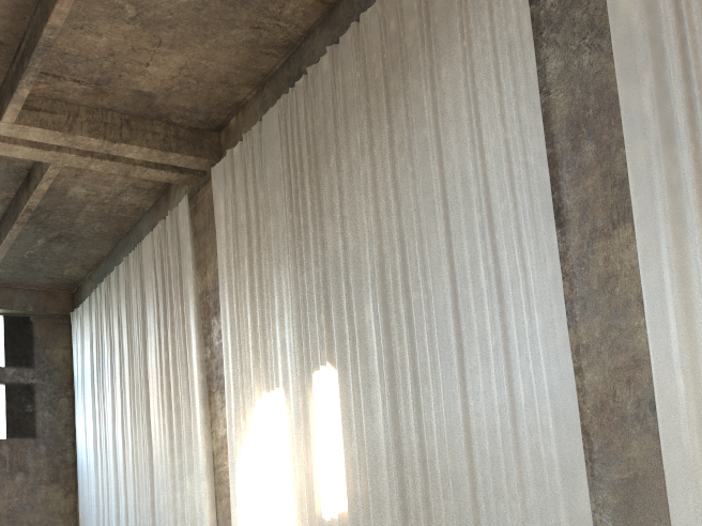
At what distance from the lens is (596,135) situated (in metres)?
9.17

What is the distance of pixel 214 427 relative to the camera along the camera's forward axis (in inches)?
628

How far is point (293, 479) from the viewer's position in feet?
43.0

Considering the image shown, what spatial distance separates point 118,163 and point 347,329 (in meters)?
6.21

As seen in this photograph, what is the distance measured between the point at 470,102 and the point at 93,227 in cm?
1182

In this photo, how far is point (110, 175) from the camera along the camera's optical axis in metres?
18.1

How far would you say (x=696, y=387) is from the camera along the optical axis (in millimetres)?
7570

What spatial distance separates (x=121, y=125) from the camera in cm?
1593

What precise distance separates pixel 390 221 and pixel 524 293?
2685mm

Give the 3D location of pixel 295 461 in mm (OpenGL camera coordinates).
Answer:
(-782, -2786, -13066)

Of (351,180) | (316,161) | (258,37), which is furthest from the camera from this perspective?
(258,37)

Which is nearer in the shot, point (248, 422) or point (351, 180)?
point (351, 180)

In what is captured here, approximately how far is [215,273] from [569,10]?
8524 millimetres

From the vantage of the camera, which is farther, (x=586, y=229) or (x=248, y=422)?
(x=248, y=422)

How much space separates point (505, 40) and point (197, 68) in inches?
243

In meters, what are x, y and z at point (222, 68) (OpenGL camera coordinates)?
(-1.95, 2.88, -15.02)

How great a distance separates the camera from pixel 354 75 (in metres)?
12.8

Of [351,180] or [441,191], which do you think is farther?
[351,180]

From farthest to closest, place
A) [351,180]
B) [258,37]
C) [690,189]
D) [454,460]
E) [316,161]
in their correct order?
1. [258,37]
2. [316,161]
3. [351,180]
4. [454,460]
5. [690,189]

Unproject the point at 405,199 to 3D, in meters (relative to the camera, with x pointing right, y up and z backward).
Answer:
(0.64, 0.73, -11.44)

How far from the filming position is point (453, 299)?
1038 centimetres

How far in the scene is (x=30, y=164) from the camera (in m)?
17.4

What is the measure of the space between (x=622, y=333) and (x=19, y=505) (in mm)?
17695
